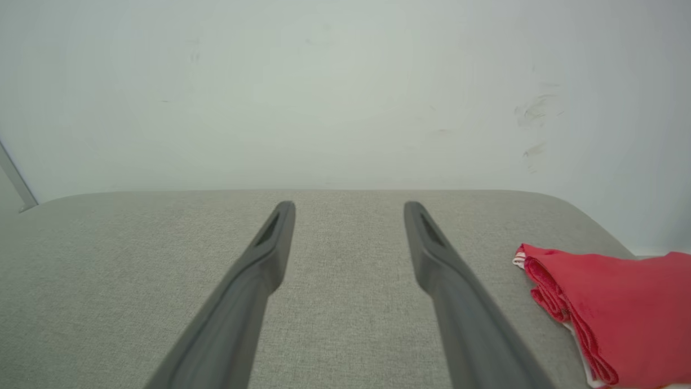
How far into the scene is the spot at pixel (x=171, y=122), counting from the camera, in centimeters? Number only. 66.6
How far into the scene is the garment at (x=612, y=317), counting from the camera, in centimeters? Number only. 22.0
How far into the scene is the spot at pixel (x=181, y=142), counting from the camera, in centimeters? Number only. 68.5
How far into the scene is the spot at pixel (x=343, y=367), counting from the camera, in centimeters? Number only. 22.7
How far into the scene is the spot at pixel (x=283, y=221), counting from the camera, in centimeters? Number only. 9.3
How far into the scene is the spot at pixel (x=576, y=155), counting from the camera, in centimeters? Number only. 59.3
